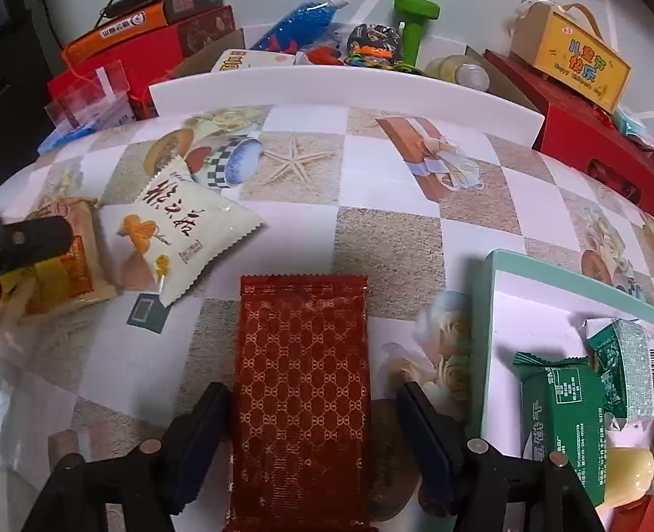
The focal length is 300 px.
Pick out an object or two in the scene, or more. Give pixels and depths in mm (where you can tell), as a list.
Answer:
- beige bag [76,266]: 123 mm
- white board [345,90]: 242 mm
- yellow carton [571,66]
- white bag [184,227]: 145 mm
- blue bottle [301,17]
- red patterned snack packet [303,402]: 105 mm

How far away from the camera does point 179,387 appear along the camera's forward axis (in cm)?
11.5

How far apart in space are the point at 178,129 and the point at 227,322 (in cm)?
18.1

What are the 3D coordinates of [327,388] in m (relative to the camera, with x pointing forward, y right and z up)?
(0.108, 0.000, -0.047)

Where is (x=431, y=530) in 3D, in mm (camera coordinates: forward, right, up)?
(82, 46, -106)

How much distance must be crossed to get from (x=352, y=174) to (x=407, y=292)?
0.085 metres

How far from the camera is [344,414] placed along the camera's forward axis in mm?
104

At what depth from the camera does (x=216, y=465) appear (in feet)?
0.319

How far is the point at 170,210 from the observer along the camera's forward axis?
0.149 meters

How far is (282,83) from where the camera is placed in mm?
241

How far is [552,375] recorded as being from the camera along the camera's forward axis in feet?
0.309

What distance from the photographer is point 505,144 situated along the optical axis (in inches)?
8.77

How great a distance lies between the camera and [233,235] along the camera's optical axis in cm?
14.7

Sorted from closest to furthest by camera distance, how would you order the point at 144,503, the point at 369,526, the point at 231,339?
1. the point at 144,503
2. the point at 369,526
3. the point at 231,339

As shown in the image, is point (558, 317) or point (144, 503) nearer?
point (144, 503)

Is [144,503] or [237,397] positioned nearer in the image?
[144,503]

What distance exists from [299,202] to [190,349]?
10.2 centimetres

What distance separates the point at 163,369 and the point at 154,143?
7.41 inches
